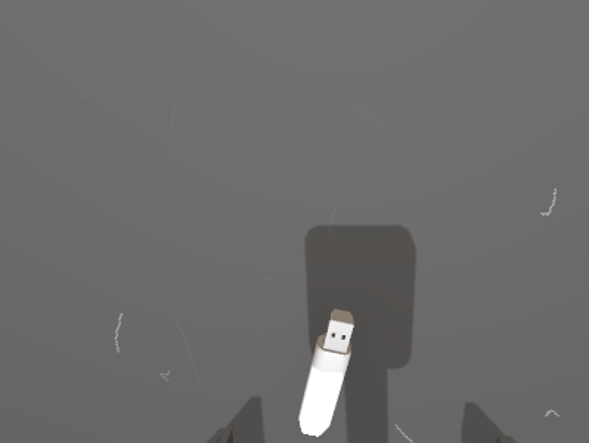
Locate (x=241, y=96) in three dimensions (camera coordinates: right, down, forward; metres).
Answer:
(-0.015, -0.036, 0.124)

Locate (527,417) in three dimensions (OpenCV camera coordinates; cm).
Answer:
(9.1, 7.6, 15.4)

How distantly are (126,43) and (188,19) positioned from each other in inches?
0.76

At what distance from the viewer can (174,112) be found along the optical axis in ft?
0.42

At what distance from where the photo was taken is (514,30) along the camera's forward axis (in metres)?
0.11

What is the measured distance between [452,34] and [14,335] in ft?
0.60

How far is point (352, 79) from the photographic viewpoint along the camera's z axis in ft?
0.39

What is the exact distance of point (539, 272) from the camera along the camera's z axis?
0.13m

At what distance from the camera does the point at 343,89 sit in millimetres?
119

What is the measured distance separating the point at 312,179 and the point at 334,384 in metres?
0.07

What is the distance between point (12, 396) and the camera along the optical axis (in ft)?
0.59

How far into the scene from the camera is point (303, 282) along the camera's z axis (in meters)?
0.14

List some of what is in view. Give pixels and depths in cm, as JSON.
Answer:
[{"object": "plug", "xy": [326, 374], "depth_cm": 14.5}]

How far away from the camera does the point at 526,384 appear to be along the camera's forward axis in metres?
0.15
